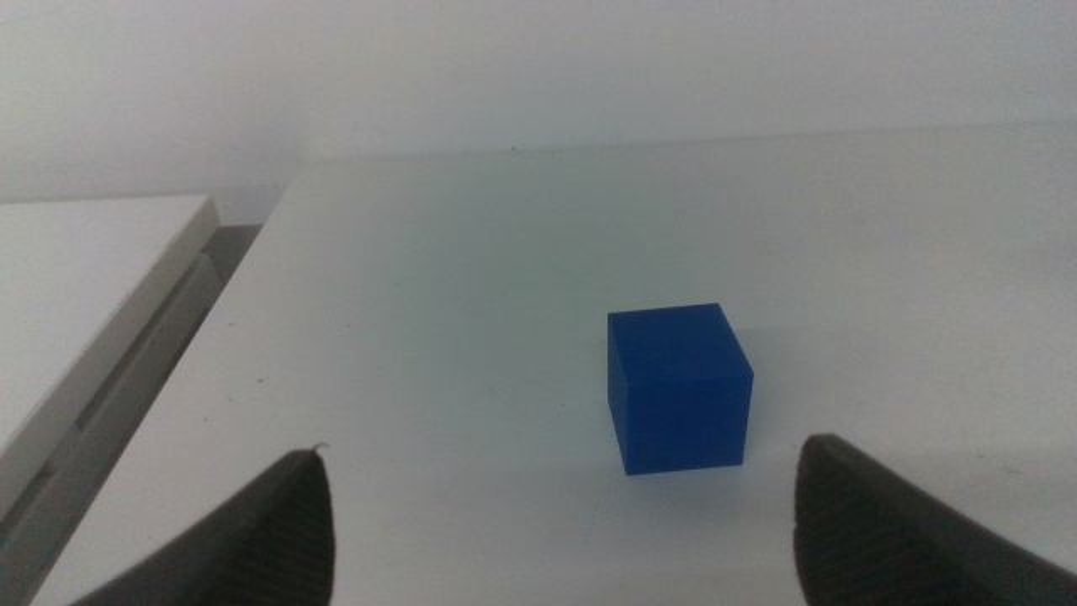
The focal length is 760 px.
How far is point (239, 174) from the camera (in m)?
0.627
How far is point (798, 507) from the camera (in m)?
0.118
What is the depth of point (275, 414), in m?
0.366
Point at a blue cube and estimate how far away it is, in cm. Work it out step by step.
Position in the image: (679, 388)
Opposite edges: (673, 307), (688, 469)
Size in pixels = sqrt((688 - 673)^2 + (469 - 307)^2) = 163 px
Actual size: about 6.8 cm
Distance from the camera = focal length * actual size / size in pixels = 760 * 6.8 / 163 = 31.7 cm
